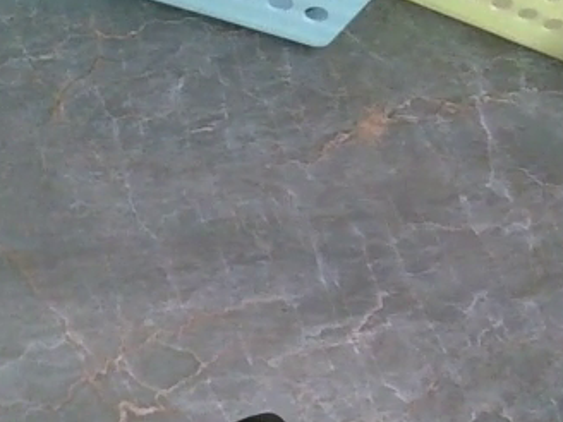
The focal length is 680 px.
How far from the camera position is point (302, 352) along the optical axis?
0.238m

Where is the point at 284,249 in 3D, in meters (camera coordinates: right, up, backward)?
(0.001, -0.015, -0.250)

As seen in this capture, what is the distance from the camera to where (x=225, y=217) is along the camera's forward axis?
0.803 ft

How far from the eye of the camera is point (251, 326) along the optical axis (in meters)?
0.234

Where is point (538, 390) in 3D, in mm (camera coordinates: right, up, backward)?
(107, -75, -275)

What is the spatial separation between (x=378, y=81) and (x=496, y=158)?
65 mm

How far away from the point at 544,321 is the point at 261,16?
0.567 ft

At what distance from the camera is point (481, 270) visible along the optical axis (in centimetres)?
28.4

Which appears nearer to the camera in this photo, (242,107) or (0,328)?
(0,328)

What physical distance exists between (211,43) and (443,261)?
0.416 feet

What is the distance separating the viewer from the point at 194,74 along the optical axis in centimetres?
26.0

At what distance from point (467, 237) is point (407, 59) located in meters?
0.084

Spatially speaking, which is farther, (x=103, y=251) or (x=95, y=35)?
(x=95, y=35)

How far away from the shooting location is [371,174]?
0.278 metres

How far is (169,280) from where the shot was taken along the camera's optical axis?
0.748 feet

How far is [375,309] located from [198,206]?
0.255 ft

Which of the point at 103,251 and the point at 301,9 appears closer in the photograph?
the point at 103,251

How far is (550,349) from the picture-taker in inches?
11.20

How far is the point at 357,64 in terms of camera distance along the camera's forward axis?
0.964ft

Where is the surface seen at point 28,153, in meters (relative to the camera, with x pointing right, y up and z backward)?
(-0.083, 0.019, -0.224)

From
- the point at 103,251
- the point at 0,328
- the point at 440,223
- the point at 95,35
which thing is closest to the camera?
the point at 0,328

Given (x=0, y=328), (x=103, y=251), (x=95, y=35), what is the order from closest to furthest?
(x=0, y=328), (x=103, y=251), (x=95, y=35)

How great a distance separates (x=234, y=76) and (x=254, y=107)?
0.014 metres
